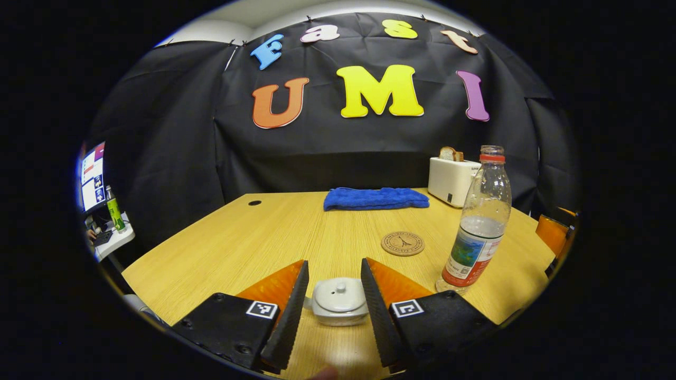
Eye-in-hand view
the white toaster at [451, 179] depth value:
43 cm.
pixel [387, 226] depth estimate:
38 cm.
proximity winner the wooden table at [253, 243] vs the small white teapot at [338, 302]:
The small white teapot.
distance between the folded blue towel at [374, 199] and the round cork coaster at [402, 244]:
23 cm.
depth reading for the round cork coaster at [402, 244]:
29 cm.
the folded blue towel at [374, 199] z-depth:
51 cm.
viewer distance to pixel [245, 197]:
67 cm.
